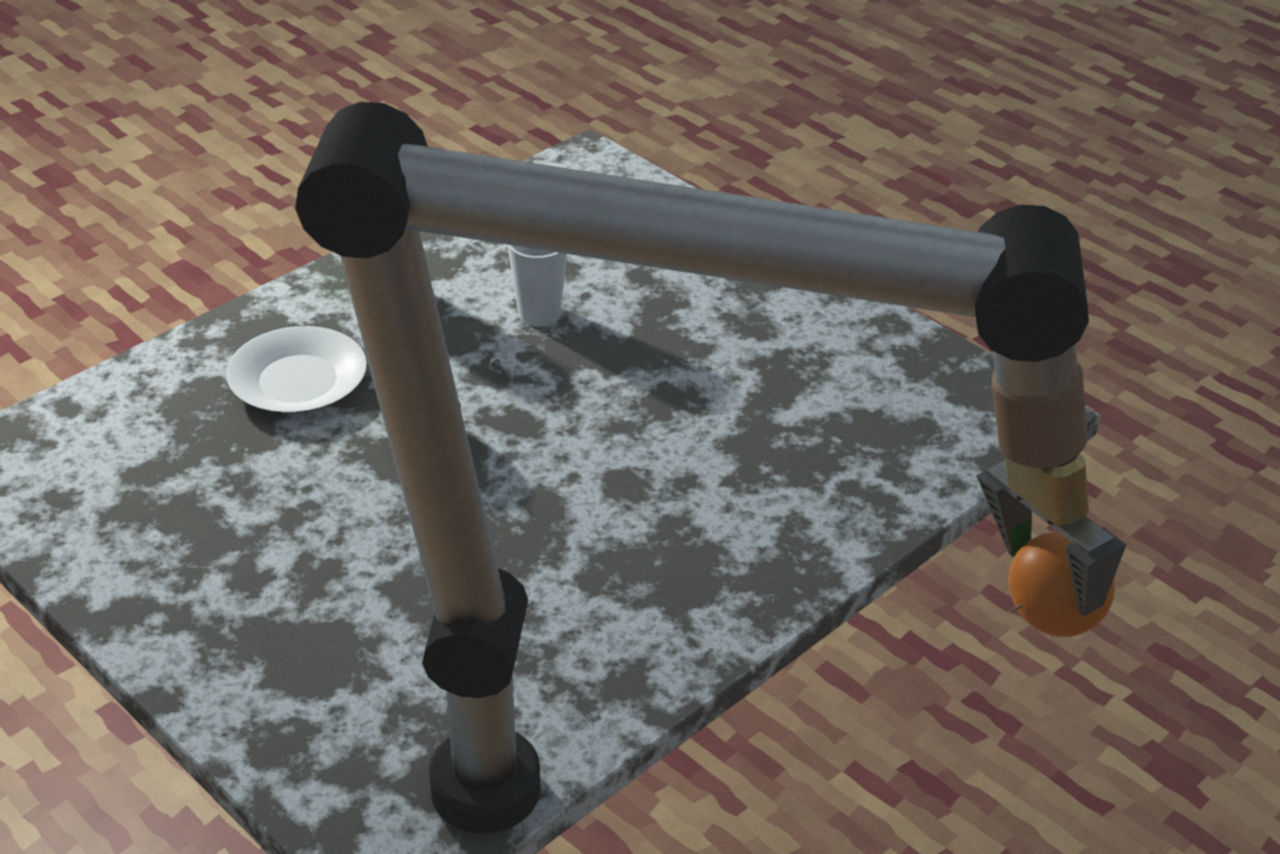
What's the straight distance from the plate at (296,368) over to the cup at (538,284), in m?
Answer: My estimate is 0.27 metres.
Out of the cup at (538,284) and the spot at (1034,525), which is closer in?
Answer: Closer: the cup at (538,284)
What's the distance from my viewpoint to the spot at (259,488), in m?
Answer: That's 1.83 metres.
